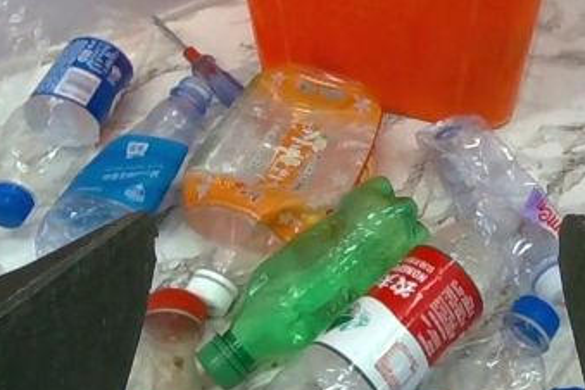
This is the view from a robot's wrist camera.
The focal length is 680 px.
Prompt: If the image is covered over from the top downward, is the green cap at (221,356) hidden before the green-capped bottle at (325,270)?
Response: no

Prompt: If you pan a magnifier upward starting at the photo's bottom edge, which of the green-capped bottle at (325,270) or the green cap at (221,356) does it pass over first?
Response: the green cap

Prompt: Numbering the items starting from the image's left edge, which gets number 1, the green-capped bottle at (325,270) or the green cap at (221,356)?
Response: the green cap

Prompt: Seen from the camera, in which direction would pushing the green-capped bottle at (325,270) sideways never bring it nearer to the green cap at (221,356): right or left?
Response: right

